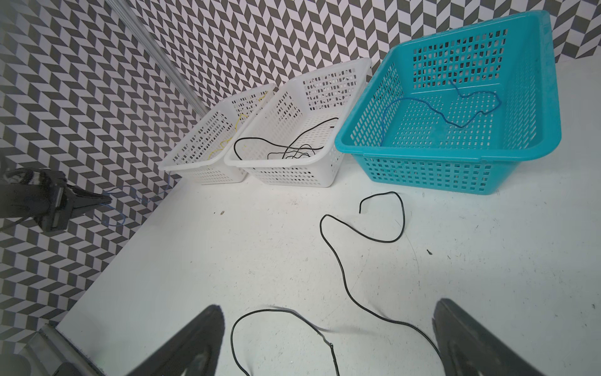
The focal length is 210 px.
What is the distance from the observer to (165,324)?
0.403 meters

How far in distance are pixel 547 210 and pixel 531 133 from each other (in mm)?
96

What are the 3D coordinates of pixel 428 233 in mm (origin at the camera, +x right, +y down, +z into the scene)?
(163, 55, 310)

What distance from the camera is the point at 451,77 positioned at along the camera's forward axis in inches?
17.95

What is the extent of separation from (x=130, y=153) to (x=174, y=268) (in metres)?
0.437

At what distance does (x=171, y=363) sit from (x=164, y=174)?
0.879 meters

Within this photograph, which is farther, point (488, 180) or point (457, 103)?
point (457, 103)

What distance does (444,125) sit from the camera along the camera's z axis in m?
0.422

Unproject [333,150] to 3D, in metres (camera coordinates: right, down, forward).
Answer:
(0.031, -0.077, 0.399)

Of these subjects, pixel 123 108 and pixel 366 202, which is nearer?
pixel 366 202

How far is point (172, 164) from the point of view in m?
0.638

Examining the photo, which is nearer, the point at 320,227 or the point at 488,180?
the point at 488,180

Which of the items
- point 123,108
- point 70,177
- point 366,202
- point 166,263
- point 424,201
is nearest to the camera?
point 424,201

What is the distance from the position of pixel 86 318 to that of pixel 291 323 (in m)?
0.556

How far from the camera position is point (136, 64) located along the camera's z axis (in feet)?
2.249

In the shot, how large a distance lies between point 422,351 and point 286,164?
12.47 inches

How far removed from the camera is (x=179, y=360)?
6.5 cm

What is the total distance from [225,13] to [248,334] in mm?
708

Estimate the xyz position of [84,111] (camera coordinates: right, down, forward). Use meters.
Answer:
(-0.654, -0.215, 0.586)

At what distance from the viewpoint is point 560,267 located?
0.738 feet

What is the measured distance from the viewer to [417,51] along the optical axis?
44.8 cm

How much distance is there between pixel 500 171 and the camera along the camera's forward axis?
252 millimetres

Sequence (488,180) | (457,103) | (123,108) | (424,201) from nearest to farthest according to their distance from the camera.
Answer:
(488,180) → (424,201) → (457,103) → (123,108)
